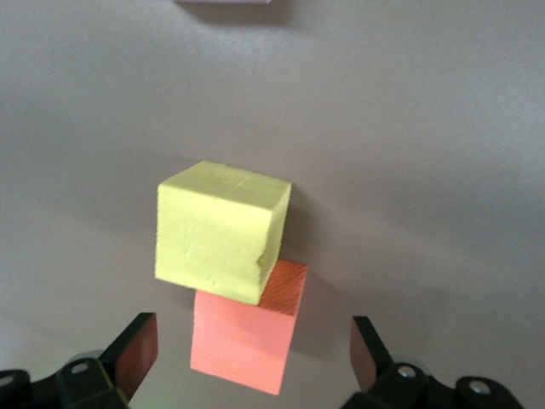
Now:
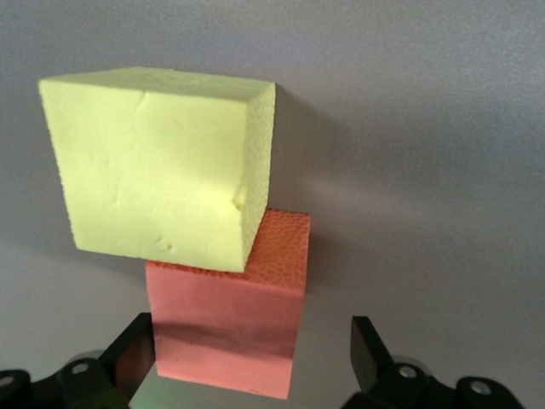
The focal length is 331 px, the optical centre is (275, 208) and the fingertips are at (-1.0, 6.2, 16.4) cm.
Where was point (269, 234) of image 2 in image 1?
[277, 277]
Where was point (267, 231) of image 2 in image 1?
[276, 274]
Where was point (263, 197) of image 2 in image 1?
[276, 255]
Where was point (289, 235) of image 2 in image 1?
[290, 279]
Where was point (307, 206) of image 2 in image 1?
[306, 258]
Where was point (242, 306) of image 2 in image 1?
[254, 325]
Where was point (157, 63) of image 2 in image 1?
[218, 159]
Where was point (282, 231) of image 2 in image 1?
[286, 276]
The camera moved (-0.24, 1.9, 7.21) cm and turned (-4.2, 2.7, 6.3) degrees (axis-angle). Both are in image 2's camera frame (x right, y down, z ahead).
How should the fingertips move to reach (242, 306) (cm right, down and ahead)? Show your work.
Same point in image 1: (254, 325)
Lens distortion: small
Without the rotation = (254, 325) rotated by (4.2, -2.7, -6.3) degrees = (250, 301)
Disparity in x = 250 - 242 = 8 px, too small to triangulate
Depth ~ 12.1 cm
Right of the camera = (x - centre x) * depth / focal length = (242 - 275) * 12.1 / 331 = -1.2 cm
Down from the camera = (y - centre y) * depth / focal length = (306 - 208) * 12.1 / 331 = 3.6 cm
Offset = (right, down, depth) - fingertips = (-1.2, 3.6, 12.1) - (-1.0, 6.2, 16.4) = (-0.2, -2.6, -4.3) cm
Is that point where the fingertips would close? no
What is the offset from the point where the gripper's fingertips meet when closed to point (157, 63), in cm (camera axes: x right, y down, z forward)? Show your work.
Same point in image 1: (218, 159)
Lens distortion: small
Without the rotation = (218, 159) rotated by (4.2, -2.7, -6.3) degrees = (194, 141)
Disparity in y = 141 - 63 = 78 px
Pixels from centre = 141 - 208 = -67 px
Depth = (focal length * move down - pixels from centre * move ahead) / disparity = (331 * 1.9 - (-67) * 7.21) / 78 = (628.9 - (-483.07)) / 78 = 1111.97 / 78 = 14.3 cm
Right of the camera = (x - centre x) * depth / focal length = (157 - 275) * 14.3 / 331 = -5.1 cm
Down from the camera = (y - centre y) * depth / focal length = (63 - 208) * 14.3 / 331 = -6.3 cm
Offset = (right, down, depth) - fingertips = (-5.1, -6.3, 14.3) - (-1.0, 6.2, 16.4) = (-4.1, -12.5, -2.1) cm
Is that point where the fingertips would close? no
